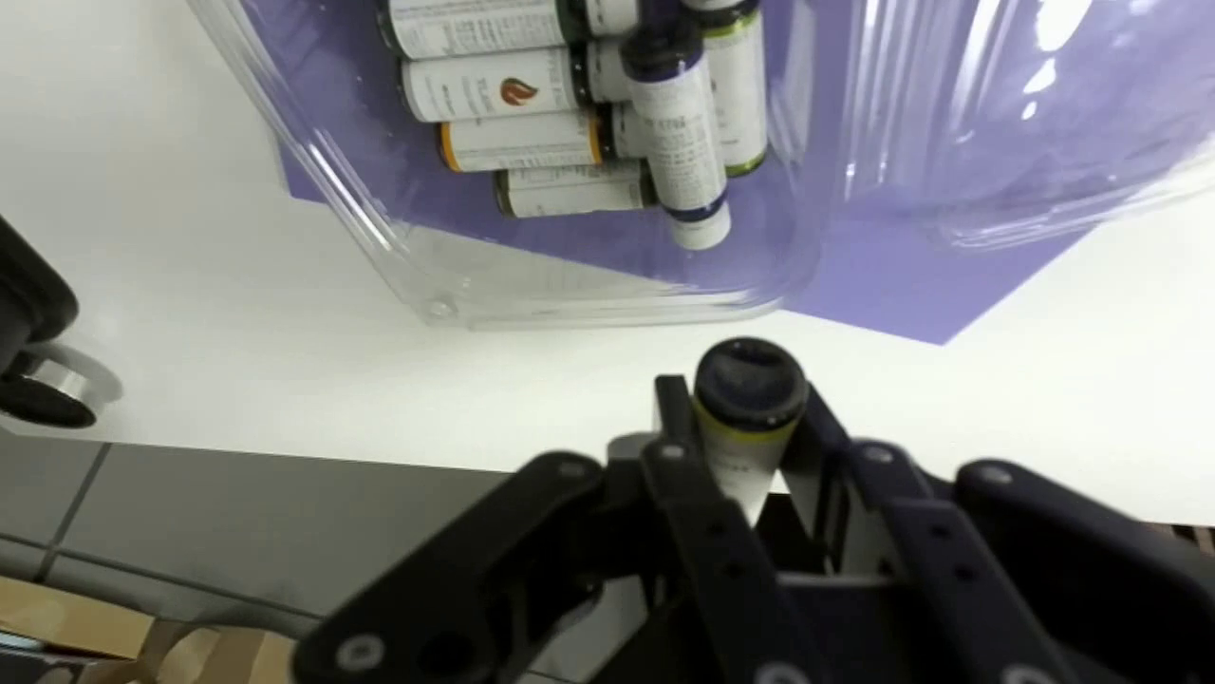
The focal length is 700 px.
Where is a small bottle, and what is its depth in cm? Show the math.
Pixel: (747, 451)
Opposite edges: (692, 403), (787, 445)
Apparent size = √((787 − 692)² + (445 − 403)²) = 104 px
Actual size ≈ 2.2 cm
Distance = focal length × actual size / apparent size = 700 × 2.2 / 104 = 14.8 cm
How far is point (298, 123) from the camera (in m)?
0.273
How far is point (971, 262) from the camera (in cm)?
30.7
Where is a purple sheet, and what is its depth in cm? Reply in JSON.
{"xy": [910, 299], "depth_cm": 33.3}
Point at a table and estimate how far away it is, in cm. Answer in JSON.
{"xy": [286, 361], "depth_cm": 45.4}
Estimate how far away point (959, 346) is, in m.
0.365
